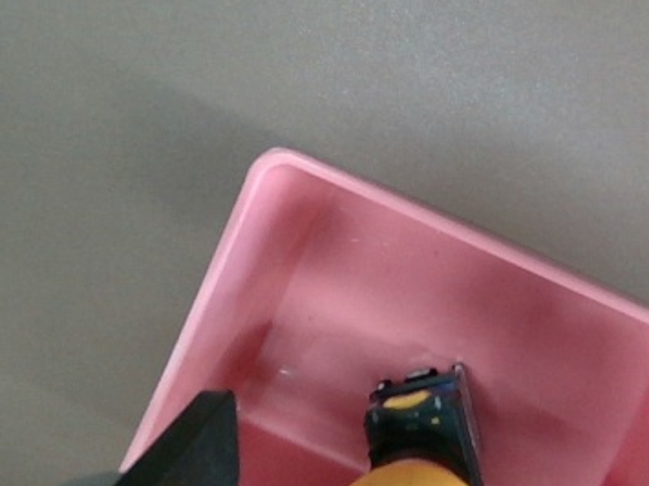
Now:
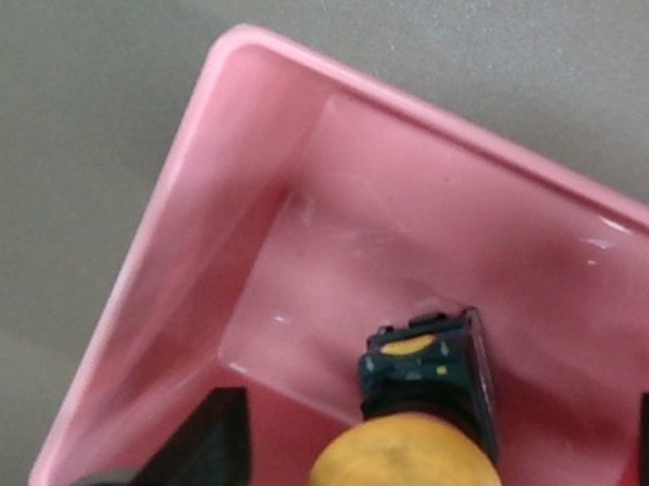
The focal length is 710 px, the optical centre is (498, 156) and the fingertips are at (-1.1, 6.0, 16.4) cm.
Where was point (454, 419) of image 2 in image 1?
[447, 463]
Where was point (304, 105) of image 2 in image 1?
[318, 202]
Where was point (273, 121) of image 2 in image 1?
[292, 216]
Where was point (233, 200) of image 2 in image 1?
[256, 283]
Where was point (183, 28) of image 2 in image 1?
[207, 123]
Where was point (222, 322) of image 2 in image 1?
[244, 378]
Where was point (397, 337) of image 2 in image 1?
[396, 391]
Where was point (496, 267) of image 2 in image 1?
[479, 325]
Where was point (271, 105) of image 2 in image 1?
[292, 204]
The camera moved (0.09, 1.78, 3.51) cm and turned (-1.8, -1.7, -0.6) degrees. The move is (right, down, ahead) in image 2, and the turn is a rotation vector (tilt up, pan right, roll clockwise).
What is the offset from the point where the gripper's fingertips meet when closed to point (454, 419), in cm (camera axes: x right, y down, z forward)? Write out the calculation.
Match in image 1: (447, 463)
Lens distortion: small, but the point shifts too little to triangulate reliably
Depth by eye ≈ 14.6 cm
Right of the camera = (x - centre x) * depth / focal length = (454 - 498) * 14.6 / 710 = -0.9 cm
Down from the camera = (y - centre y) * depth / focal length = (419 - 156) * 14.6 / 710 = 5.4 cm
Offset = (right, down, depth) - fingertips = (-0.9, 5.4, 14.6) - (-1.1, 6.0, 16.4) = (0.2, -0.6, -1.8) cm
Would closing now pinch that exact spot? yes
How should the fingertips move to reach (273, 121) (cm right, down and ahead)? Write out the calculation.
Match in image 1: (292, 216)
Lens distortion: small
Corrected for the turn = (292, 216) rotated by (1.8, 1.7, 0.6) degrees = (315, 191)
Parallax in y = 191 - 121 = 70 px
Pixels from centre = 191 - 156 = 35 px
Depth = (focal length * move down - pixels from centre * move ahead) / parallax = (710 * 1.78 - 35 * 3.51) / 70 = (1263.8 - 122.85) / 70 = 1140.95 / 70 = 16.3 cm
Right of the camera = (x - centre x) * depth / focal length = (273 - 498) * 16.3 / 710 = -5.2 cm
Down from the camera = (y - centre y) * depth / focal length = (121 - 156) * 16.3 / 710 = -0.8 cm
Offset = (right, down, depth) - fingertips = (-5.2, -0.8, 16.3) - (-1.1, 6.0, 16.4) = (-4.1, -6.8, -0.1) cm
Would closing now pinch that exact spot? no
